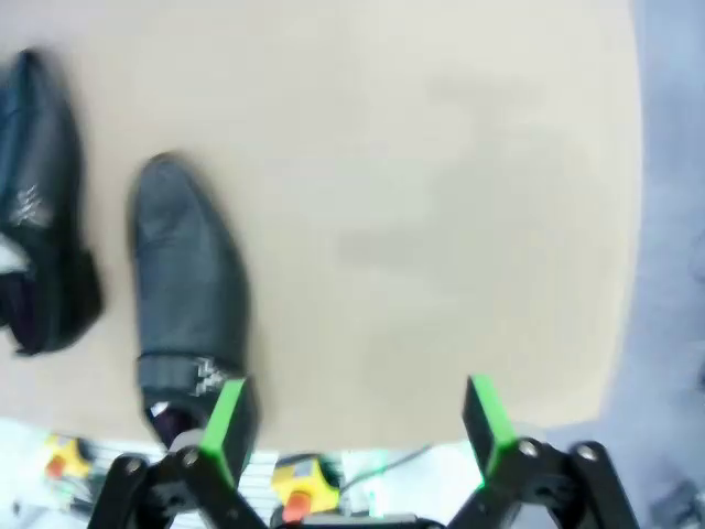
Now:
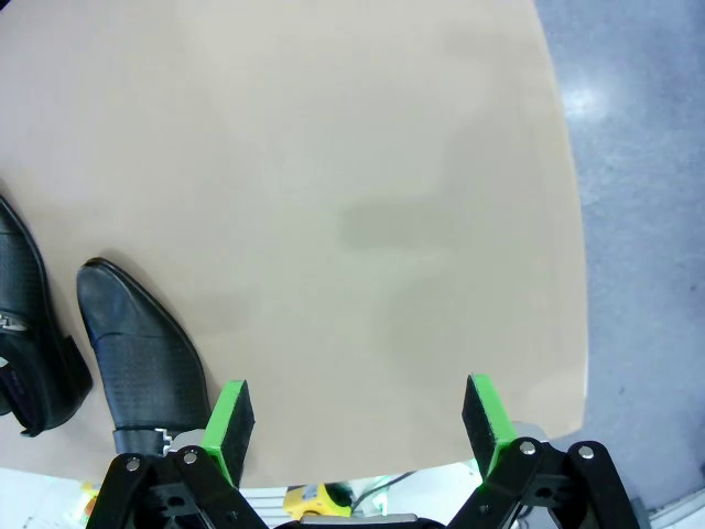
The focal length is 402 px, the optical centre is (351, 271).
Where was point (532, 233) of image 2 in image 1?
[596, 213]
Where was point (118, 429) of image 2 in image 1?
[145, 354]
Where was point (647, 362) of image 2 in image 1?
[614, 398]
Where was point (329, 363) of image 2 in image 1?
[390, 312]
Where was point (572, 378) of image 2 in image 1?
[602, 362]
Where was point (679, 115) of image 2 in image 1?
[680, 166]
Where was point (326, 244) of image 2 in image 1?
[419, 186]
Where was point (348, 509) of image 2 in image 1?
[337, 493]
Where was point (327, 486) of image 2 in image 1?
[321, 466]
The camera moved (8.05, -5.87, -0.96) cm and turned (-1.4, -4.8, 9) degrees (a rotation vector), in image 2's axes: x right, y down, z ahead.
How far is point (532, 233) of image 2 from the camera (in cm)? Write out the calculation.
Match in image 1: (596, 213)
Lens distortion: too large to triangulate
Estimated depth ≈ 27.5 cm
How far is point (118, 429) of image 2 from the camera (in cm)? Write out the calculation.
Match in image 1: (145, 354)
Lens distortion: too large to triangulate
Estimated depth ≈ 28.7 cm
